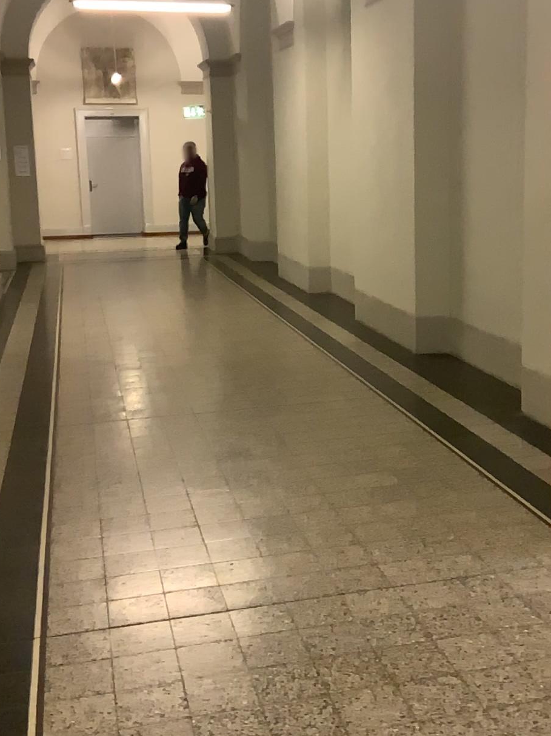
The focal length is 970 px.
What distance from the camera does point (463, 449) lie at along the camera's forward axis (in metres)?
4.99

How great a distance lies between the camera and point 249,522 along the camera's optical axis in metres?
4.19

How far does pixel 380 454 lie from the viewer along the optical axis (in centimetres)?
503

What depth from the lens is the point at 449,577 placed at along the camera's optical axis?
360 cm

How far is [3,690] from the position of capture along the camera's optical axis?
117 inches

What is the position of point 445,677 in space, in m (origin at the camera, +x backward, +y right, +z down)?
(-2.94, 0.51, 0.91)

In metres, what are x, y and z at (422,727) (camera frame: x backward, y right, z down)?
(-2.70, 0.40, 0.97)

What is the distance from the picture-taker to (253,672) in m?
3.01

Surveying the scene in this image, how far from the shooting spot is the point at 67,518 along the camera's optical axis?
4.28 m

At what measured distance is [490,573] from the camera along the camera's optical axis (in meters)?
3.62

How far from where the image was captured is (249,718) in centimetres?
278

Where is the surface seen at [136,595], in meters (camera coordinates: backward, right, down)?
(-3.55, -0.49, 0.80)
